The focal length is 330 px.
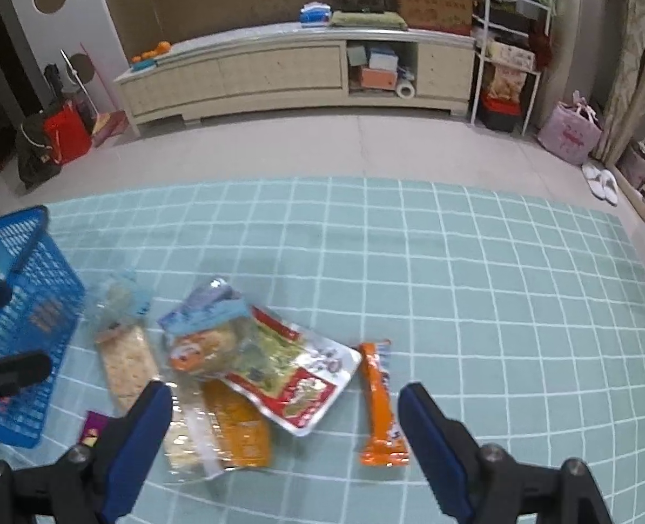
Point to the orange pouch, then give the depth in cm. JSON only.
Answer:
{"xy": [242, 428], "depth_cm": 22.8}

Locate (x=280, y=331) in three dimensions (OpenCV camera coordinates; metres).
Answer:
(-0.036, 0.059, 0.279)

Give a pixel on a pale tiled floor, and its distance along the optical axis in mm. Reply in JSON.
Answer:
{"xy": [310, 145], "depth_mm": 1264}

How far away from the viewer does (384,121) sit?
1.359m

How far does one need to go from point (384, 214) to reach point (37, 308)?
392 millimetres

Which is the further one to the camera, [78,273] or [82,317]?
[78,273]

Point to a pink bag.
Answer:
[569,132]

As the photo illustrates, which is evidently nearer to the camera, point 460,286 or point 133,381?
point 133,381

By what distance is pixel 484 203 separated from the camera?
1.255 feet

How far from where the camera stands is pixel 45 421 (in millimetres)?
220

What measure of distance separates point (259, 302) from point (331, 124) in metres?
1.232

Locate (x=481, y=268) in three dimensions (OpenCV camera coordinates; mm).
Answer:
(168, 3, 322)

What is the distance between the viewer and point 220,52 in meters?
1.188

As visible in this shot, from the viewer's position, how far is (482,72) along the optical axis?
116.8cm

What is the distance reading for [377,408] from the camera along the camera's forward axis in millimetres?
227

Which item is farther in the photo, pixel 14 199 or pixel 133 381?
pixel 14 199

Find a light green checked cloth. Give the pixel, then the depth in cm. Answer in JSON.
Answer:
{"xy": [445, 264], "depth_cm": 32.5}

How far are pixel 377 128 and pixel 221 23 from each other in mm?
1003

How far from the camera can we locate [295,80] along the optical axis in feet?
4.316

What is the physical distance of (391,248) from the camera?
34.0cm

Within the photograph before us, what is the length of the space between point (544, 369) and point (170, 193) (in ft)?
1.614

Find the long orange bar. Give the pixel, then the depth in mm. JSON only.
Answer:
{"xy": [377, 405], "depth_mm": 228}

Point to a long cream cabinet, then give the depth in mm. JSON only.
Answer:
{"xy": [283, 70], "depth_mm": 1275}
